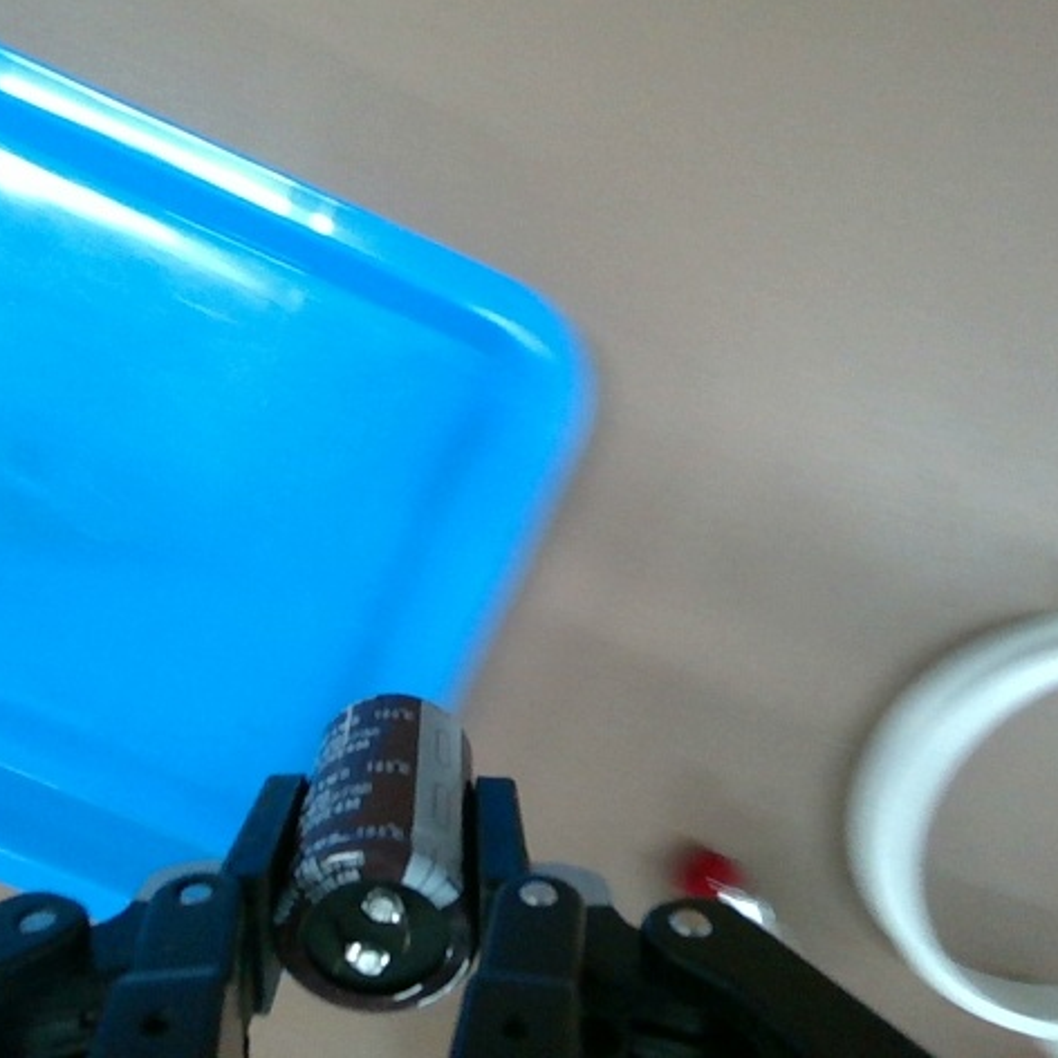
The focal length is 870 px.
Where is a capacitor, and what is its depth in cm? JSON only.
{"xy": [373, 913], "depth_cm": 12.4}
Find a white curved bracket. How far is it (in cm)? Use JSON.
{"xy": [1005, 671], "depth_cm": 30.8}
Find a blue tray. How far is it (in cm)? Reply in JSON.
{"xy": [133, 458], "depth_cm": 30.3}
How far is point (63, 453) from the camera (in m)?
0.303
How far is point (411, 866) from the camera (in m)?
0.122
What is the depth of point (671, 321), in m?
0.291
